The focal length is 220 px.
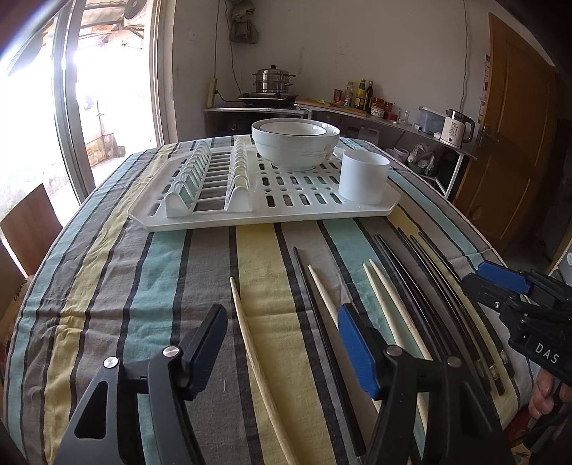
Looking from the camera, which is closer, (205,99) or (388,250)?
(388,250)

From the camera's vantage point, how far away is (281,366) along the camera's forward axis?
0.140 metres

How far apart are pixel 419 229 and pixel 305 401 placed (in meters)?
0.270

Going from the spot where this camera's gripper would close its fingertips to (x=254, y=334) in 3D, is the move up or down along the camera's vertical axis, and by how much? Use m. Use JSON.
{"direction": "down", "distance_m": 0.028}

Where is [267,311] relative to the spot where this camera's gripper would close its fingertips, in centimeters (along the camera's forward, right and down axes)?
(4.2, -1.2, 1.4)

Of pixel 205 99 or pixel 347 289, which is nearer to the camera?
pixel 347 289

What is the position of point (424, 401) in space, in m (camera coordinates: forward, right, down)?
(0.111, 0.107, 0.115)

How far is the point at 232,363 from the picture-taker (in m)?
0.138

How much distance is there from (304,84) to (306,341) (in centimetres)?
181.5

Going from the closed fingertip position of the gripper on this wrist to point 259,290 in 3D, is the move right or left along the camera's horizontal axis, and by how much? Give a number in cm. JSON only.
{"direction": "left", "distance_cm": 2.0}

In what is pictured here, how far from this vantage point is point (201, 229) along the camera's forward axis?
243 mm

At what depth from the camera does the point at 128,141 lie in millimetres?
1712

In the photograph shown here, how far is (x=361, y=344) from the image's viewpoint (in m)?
0.080

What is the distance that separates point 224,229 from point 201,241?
0.102 ft

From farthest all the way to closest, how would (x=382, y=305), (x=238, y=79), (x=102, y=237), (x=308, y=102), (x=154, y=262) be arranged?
(x=238, y=79) → (x=308, y=102) → (x=102, y=237) → (x=154, y=262) → (x=382, y=305)

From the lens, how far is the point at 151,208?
25.6 centimetres

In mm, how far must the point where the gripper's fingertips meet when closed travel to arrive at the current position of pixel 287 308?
48

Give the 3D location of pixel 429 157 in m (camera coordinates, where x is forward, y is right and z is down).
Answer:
(1.260, 1.083, -0.694)

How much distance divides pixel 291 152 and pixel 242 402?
31.9 cm

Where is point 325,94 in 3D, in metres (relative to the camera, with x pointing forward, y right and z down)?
(1.358, 0.327, -1.196)

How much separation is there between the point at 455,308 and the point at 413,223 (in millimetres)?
150

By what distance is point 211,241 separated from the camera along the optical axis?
22.9 cm

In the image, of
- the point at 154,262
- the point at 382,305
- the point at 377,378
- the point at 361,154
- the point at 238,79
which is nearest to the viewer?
the point at 377,378

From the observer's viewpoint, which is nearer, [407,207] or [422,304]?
[422,304]

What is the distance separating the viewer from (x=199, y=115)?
1233mm

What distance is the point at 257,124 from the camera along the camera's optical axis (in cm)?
34.8

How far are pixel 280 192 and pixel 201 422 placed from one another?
0.928ft
